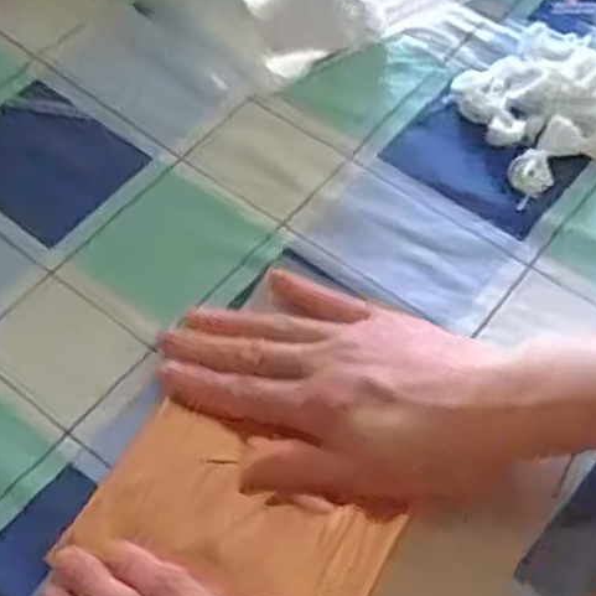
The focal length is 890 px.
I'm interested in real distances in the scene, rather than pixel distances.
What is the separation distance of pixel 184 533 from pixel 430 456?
0.354ft

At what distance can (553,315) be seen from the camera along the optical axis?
1.399ft

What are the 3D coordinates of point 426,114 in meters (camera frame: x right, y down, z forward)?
(0.068, -0.096, 0.487)

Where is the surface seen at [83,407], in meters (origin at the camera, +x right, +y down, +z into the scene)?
(-0.097, 0.049, 0.397)

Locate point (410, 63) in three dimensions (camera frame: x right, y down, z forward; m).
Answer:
(0.062, -0.128, 0.509)

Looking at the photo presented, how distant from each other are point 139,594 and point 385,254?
0.205 m

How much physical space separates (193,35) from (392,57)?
0.116 metres

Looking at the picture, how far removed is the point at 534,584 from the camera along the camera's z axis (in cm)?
35.2

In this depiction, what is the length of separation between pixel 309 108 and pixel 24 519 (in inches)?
10.27

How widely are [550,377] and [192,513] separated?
6.20 inches

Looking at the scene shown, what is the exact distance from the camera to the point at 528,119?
0.480 metres

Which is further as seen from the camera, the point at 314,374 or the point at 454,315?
the point at 454,315

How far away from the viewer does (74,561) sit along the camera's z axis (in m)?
0.347

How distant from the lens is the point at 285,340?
0.390 m

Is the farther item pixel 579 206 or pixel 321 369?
pixel 579 206

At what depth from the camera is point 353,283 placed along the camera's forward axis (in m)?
0.433

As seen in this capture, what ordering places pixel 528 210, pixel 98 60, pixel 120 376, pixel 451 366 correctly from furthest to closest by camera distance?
1. pixel 98 60
2. pixel 528 210
3. pixel 120 376
4. pixel 451 366

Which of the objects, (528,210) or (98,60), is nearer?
(528,210)

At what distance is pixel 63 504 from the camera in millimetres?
372

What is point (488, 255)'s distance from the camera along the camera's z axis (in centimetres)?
44.3

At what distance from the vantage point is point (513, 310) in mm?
427

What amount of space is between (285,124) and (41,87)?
0.442 feet

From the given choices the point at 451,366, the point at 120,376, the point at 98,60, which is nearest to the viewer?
the point at 451,366
